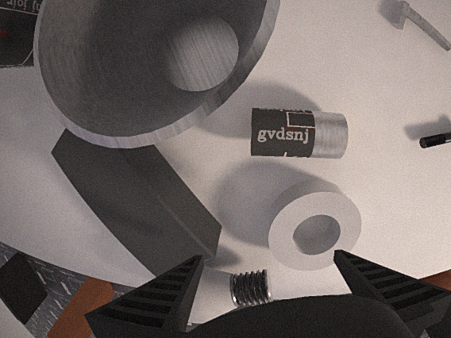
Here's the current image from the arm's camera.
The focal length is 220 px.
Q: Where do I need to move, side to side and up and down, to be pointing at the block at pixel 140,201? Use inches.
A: 2.7 in left and 1.1 in up
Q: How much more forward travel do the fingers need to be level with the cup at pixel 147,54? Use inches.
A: 0.4 in
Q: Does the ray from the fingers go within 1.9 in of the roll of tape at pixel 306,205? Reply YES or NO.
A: YES
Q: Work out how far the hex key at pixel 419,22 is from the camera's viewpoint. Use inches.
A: 3.8 in
